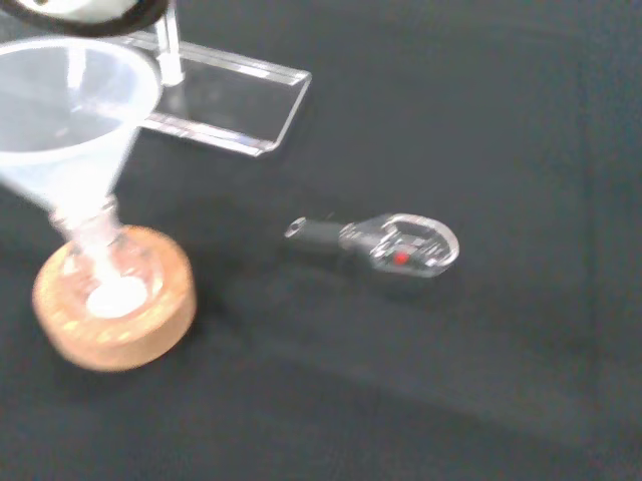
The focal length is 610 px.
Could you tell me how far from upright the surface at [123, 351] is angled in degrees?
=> About 1°
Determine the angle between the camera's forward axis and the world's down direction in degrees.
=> About 39°
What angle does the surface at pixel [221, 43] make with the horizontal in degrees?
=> About 0°
